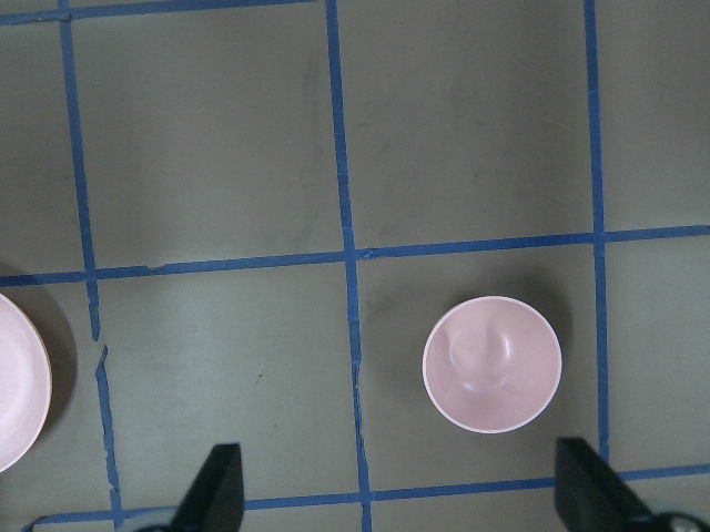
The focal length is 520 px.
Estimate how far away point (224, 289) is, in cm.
48.0
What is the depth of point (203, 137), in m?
0.47
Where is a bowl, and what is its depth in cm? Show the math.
Location: (492, 365)
Edge pixels: (423, 364), (560, 364)
Size in the image = 560 - 423 = 137 px
True size: about 11.7 cm
Depth = focal length * true size / size in the image = 520 * 11.7 / 137 = 44.4 cm
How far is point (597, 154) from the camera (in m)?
0.47
